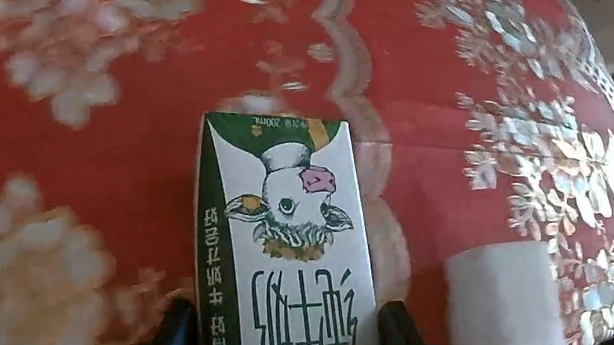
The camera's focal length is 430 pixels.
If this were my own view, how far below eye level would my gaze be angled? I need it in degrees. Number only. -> 60
